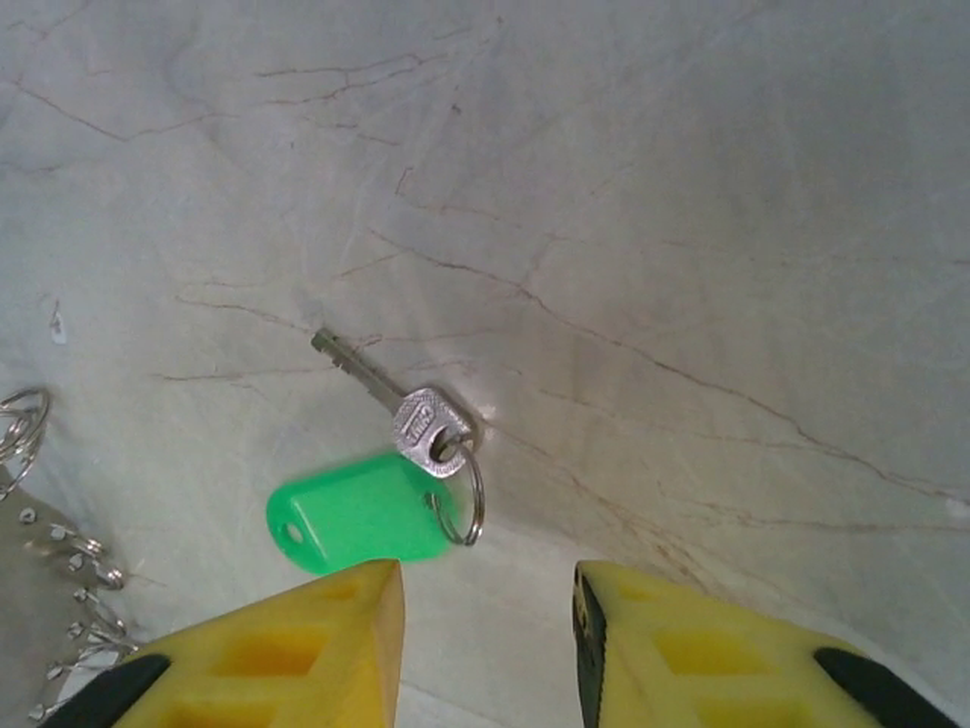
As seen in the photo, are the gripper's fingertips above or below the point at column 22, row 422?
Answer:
below
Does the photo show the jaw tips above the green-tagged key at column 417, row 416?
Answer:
no
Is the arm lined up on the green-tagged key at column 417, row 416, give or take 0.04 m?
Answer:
yes
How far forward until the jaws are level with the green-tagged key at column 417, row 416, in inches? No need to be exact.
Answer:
about 1 in
